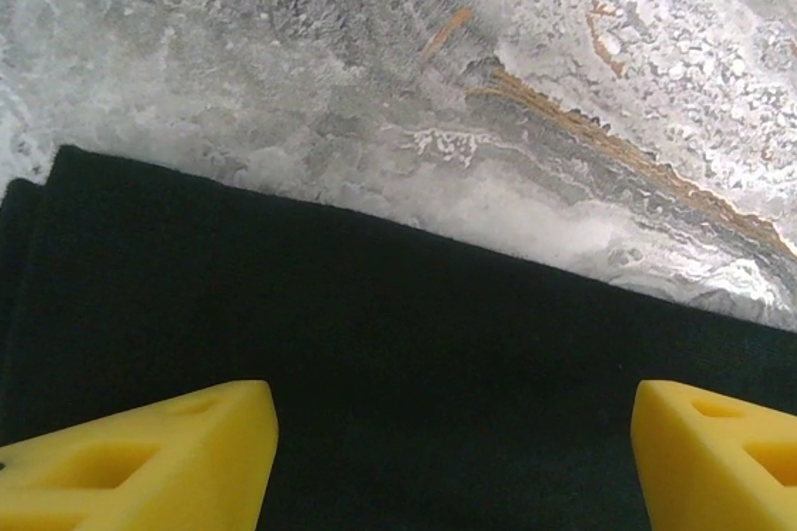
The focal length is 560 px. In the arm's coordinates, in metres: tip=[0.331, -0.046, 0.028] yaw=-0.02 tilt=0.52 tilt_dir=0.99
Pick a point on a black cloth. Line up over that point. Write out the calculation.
Black cloth: pixel (454, 380)
Where the gripper would land: (433, 389)
Offset right in the picture: about 0.004 m
Offset up in the picture: about 0.001 m
Picture right, in the arm's axes = (cos(yaw), sin(yaw)) = (cos(-0.02), sin(-0.02)) = (1.000, -0.020)
Picture up, in the arm's axes = (-sin(yaw), cos(yaw)) = (0.020, 1.000)
Move = offset right * picture right + offset up * picture up = 0.004 * (1.000, -0.020) + 0.001 * (0.020, 1.000) = (0.004, 0.001) m
Goal = tip + move = (0.331, -0.046) + (0.004, 0.001) = (0.335, -0.045) m
Length of the move = sqrt(0.004^2 + 0.001^2) = 0.004 m
Lined up before the move (within 0.02 m)? 0.004 < 0.02, so yes
